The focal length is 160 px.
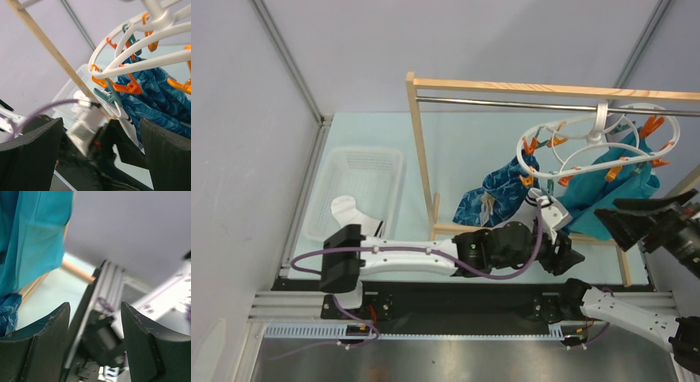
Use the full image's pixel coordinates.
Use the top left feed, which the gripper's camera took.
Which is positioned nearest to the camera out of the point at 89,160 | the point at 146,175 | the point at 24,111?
the point at 89,160

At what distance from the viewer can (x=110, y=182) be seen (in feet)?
0.819

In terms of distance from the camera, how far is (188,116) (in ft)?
1.568

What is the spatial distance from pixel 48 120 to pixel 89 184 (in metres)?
0.128

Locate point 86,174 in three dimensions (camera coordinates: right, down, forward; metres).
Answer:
(-0.015, 0.127, 0.250)

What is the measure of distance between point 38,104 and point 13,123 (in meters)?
0.645

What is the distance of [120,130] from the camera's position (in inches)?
11.14

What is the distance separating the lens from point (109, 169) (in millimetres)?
242

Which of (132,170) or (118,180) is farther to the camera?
(132,170)

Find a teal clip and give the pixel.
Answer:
(106, 97)

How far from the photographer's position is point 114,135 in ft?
0.948

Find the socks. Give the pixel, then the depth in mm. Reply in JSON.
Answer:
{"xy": [127, 124], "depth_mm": 301}

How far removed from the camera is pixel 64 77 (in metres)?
1.069

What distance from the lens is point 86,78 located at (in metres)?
0.947

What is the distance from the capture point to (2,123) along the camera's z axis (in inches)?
15.18

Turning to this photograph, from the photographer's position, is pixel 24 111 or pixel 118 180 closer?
pixel 118 180

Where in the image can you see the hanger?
[159,16]

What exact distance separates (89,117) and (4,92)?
31.11 inches

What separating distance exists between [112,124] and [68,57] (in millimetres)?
849

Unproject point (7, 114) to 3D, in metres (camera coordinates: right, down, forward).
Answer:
(-0.219, 0.046, 0.389)
